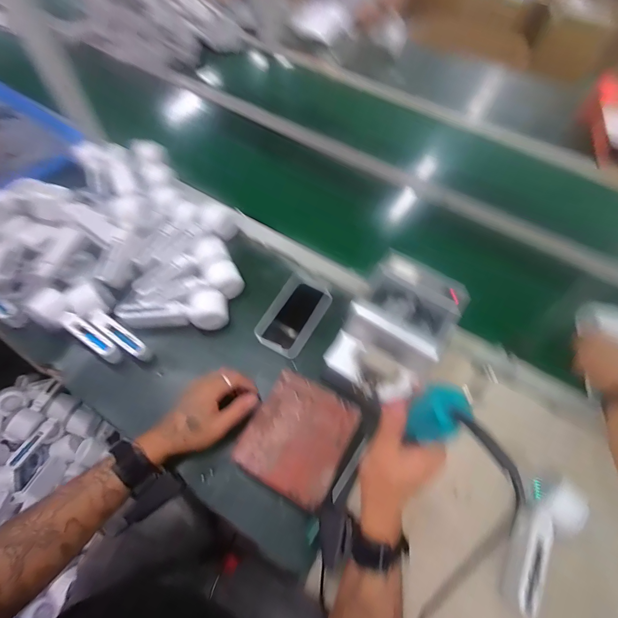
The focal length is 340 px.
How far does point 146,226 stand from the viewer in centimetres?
60.1

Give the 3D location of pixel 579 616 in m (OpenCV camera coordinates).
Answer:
(0.321, 0.365, 0.402)

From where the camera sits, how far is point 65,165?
0.677 m

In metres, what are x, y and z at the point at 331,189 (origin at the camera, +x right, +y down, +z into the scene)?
(0.094, -0.507, 1.431)

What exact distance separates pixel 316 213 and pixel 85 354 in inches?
44.44

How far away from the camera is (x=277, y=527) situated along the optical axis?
43.6 centimetres

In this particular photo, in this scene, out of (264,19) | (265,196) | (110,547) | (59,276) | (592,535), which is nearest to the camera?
(592,535)

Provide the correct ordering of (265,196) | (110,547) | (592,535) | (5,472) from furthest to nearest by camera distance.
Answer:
1. (265,196)
2. (5,472)
3. (110,547)
4. (592,535)

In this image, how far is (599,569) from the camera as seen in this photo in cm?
41.6

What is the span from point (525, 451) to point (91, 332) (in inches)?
25.63

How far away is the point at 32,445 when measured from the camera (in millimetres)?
699

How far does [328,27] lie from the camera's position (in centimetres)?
112.9

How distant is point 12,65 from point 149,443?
58.32 inches

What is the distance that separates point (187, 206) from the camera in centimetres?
63.2

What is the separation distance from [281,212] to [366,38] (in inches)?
26.00

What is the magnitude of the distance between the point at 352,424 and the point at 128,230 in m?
0.487

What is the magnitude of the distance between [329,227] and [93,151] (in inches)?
38.86

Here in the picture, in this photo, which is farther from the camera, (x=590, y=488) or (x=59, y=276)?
(x=59, y=276)

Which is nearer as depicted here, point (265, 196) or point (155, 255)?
point (155, 255)

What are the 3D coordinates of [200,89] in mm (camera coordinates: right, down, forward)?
(-343, -693, 1072)

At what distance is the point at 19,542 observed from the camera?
34.6 cm

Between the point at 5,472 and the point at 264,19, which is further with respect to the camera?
the point at 264,19

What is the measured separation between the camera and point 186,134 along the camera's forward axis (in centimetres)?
114.5
